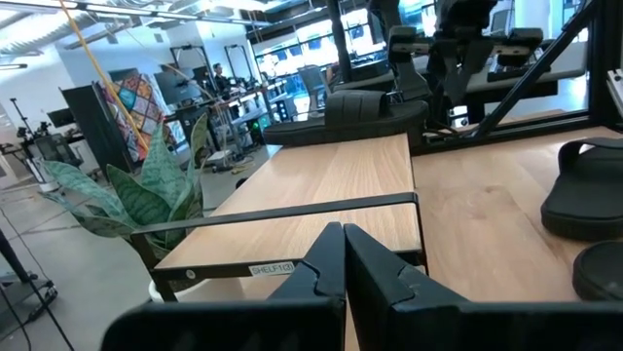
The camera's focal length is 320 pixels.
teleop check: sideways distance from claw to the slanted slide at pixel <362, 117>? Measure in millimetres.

53mm to the right, approximately.

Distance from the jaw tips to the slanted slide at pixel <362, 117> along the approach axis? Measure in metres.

Still 0.324m.

